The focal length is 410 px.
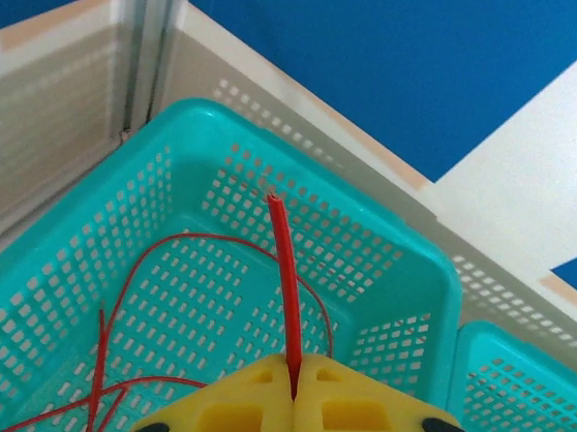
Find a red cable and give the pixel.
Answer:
(286, 279)

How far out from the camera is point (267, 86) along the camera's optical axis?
35.0 centimetres

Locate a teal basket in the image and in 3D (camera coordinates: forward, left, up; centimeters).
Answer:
[392,248], at (32.9, -8.4, -2.7)

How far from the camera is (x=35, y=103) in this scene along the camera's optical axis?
0.308 m

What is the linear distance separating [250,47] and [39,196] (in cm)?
23.5

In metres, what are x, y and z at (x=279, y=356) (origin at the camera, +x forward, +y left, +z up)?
(0.089, 0.002, -0.031)

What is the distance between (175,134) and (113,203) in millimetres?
68

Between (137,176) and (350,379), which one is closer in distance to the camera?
(350,379)

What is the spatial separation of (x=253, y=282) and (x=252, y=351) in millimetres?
61

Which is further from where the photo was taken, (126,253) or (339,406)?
(126,253)

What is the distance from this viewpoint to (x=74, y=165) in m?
0.402

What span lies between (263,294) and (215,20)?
232 millimetres

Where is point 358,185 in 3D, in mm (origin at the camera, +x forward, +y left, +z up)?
(372, -64, 28)

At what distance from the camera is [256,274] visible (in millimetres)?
366

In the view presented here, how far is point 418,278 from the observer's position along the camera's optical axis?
32.7 centimetres

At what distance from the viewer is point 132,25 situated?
0.334 metres

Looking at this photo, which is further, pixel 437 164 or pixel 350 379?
pixel 437 164

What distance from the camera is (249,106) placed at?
37.2cm

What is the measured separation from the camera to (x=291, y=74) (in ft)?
1.091
